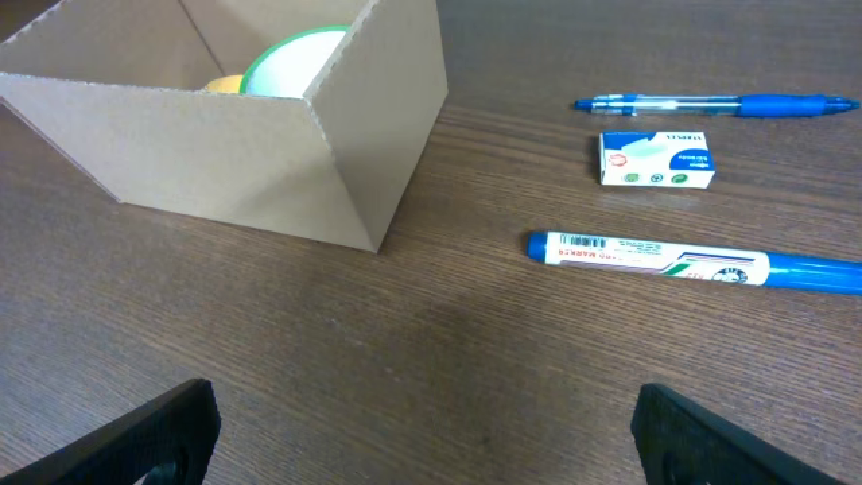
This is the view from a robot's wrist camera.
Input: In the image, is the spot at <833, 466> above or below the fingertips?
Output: below
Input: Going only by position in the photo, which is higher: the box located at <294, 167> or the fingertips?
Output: the box located at <294, 167>
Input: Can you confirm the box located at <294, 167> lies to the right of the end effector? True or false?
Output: false
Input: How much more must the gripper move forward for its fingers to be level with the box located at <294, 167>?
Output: 11.4 cm
